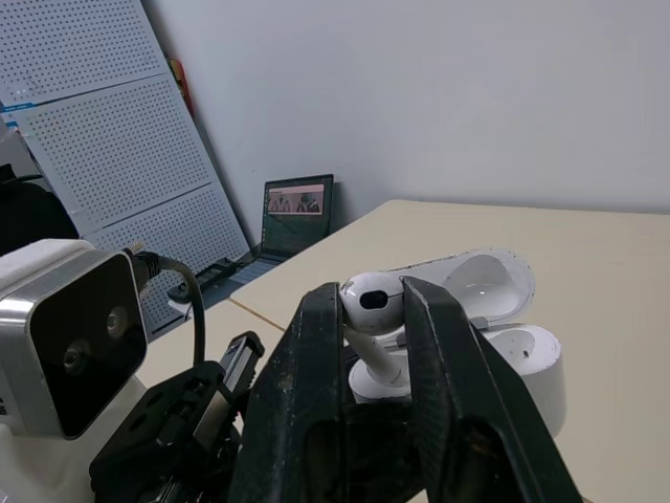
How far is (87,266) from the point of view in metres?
0.115

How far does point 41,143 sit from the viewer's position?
3.298 ft

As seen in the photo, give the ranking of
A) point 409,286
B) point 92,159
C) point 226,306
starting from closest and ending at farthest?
1. point 409,286
2. point 226,306
3. point 92,159

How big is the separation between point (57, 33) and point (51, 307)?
1233 millimetres

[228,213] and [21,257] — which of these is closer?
[21,257]

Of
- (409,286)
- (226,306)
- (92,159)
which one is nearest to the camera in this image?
(409,286)

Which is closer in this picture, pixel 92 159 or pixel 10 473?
pixel 10 473

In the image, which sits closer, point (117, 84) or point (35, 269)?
point (35, 269)

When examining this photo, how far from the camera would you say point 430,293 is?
87 mm

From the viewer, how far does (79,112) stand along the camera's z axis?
1.043 metres

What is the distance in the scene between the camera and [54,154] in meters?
1.023

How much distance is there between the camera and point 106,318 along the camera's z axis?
11.7 cm

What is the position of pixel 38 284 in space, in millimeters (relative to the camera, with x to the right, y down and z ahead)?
(-77, 8, 104)

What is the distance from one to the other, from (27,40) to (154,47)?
29.0cm

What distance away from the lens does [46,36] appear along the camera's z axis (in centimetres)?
99.3

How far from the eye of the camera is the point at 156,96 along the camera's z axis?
1149 mm

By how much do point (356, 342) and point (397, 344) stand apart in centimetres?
1.2

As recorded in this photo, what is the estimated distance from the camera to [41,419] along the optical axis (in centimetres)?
9.9

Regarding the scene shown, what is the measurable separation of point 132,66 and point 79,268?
47.98 inches

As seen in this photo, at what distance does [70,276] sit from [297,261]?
1.988ft

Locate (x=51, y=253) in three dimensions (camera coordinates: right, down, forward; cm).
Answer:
(-8.3, 0.0, 11.7)

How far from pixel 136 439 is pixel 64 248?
0.060m

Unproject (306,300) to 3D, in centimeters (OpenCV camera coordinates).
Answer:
(-0.7, 1.0, 8.6)
